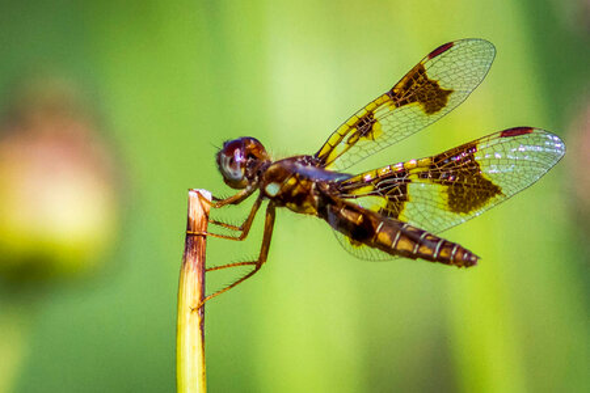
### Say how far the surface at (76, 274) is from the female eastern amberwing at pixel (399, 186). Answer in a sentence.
They're about 0.026 m apart.

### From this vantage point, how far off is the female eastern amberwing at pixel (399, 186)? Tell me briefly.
0.072 m from the camera.

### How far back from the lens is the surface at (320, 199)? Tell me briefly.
0.069 m or so.

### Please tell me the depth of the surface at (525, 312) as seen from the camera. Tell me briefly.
Looks like 0.070 m.

